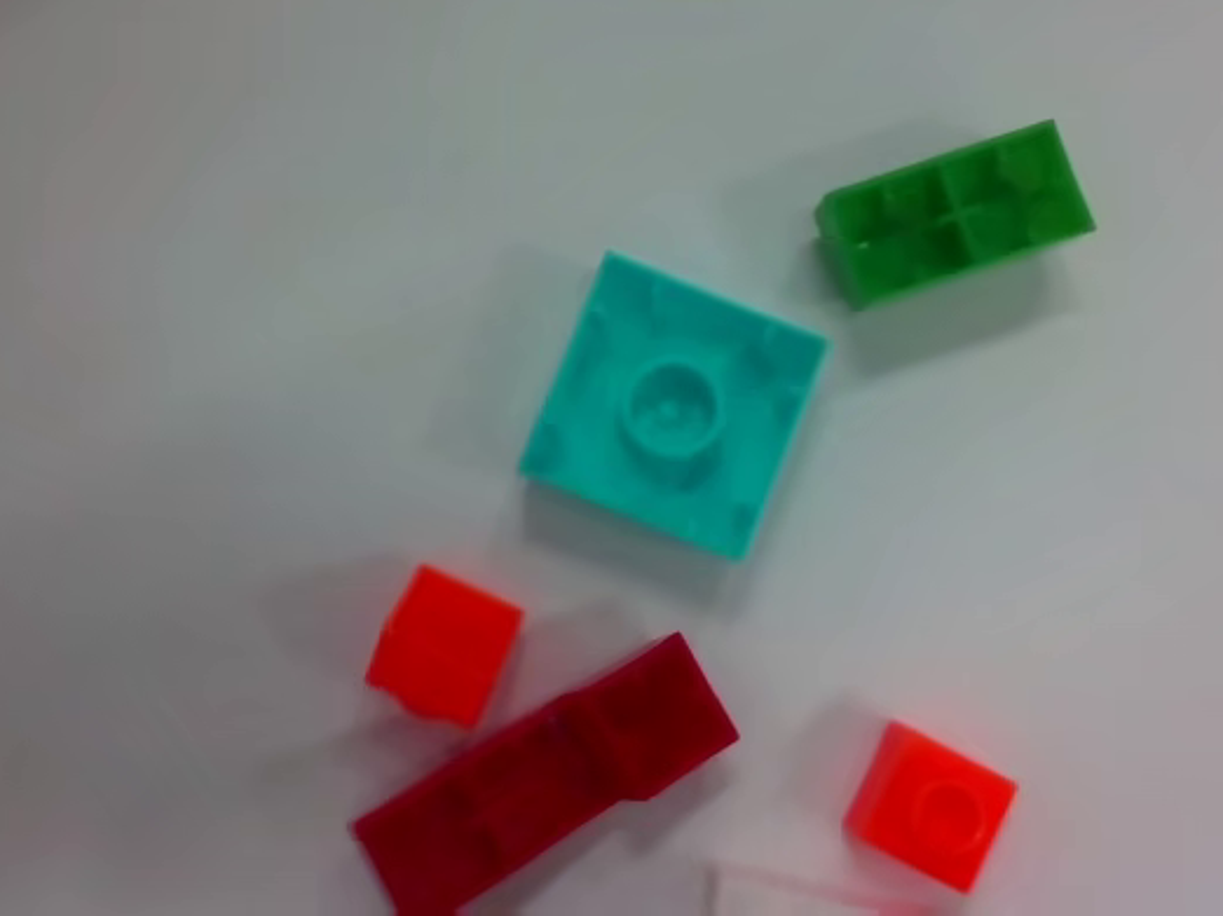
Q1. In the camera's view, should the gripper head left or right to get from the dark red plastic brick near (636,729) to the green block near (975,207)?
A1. Right

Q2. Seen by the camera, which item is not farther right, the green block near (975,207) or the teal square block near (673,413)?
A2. The teal square block

